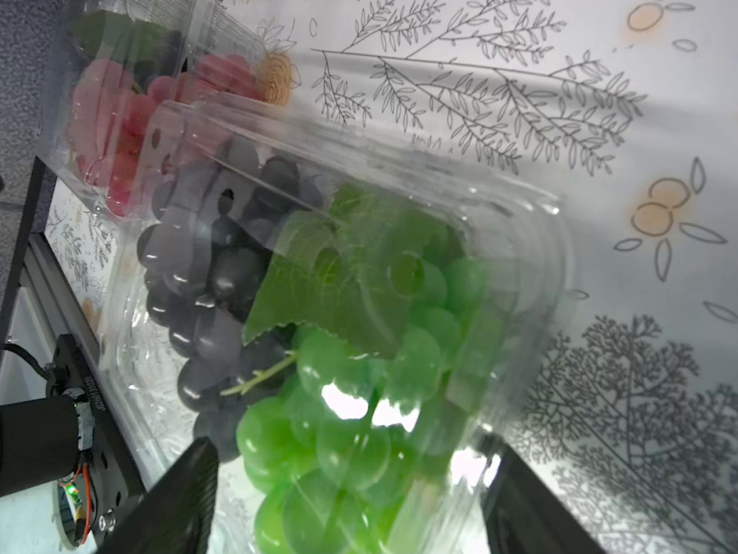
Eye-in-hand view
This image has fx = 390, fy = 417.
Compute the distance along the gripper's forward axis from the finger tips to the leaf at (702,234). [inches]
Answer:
1.4 inches.
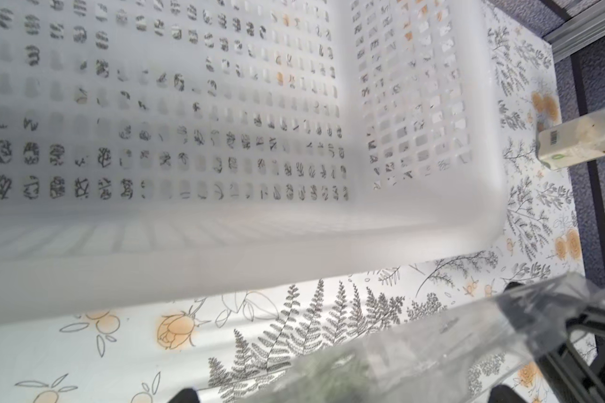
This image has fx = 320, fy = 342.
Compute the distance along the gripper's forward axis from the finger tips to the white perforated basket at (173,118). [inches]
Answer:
5.3 inches.
